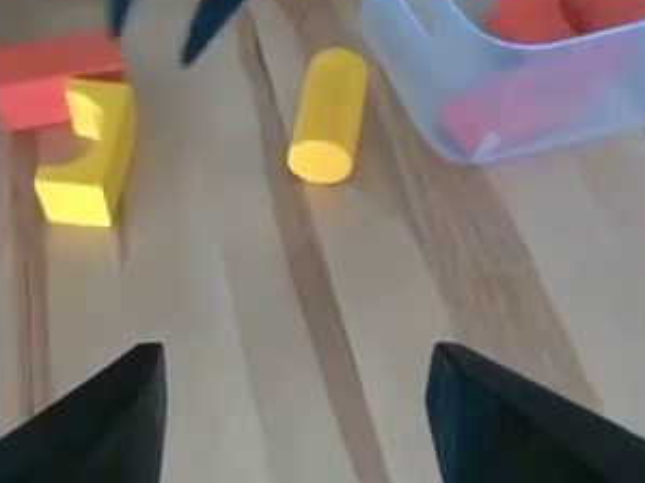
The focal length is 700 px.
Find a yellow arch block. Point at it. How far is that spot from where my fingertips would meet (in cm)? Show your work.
Where the fingertips would meet: at (300, 375), depth ≈ 10.9 cm
Yellow arch block: at (89, 156), depth ≈ 30.2 cm
Ahead = object depth - fingertip depth = 30.2 - 10.9 = 19.3 cm
Right of the fingertips ≈ -7.2 cm
Down from the fingertips ≈ -6.2 cm
Total distance = √(ahead² + right² + down²) = √(19.3² + (-7.2)² + (-6.2)²) = 21.5 cm
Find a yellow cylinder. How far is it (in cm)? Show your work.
Location: (326, 113)
Edges: (298, 110), (363, 123)
Span in pixels = √((363 - 298)² + (123 - 110)²) = 66 px
Physical span ≈ 3.1 cm
Depth = focal length · physical span / span in pixels = 700 · 3.1 / 66 = 32.9 cm
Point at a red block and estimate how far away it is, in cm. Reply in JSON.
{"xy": [52, 70], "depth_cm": 32.1}
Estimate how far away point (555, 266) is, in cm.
30.3
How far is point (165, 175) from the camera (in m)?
0.326
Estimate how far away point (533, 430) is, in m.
0.075
